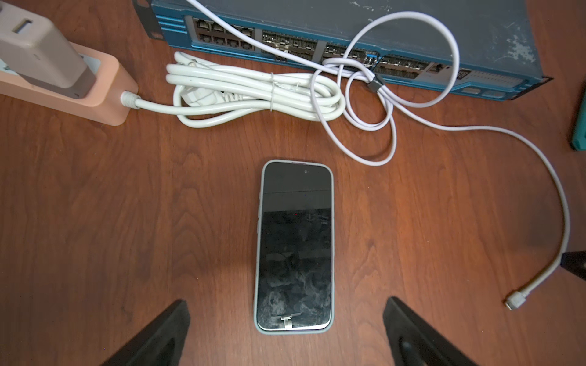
<question>Where does the small plug sit laterally compared with the fingertips (inches)? Return JSON. Use signs: + is right.</question>
<answer>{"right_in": 10.1}</answer>
<question>Distance from the end of the fingers to the phone, please. I need it in inches. Return JSON.</question>
<answer>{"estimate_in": 3.9}</answer>
<question>How far must the jaws travel forward to reach the level of the small plug (inches)? Return JSON.</question>
<answer>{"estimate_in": 3.6}</answer>
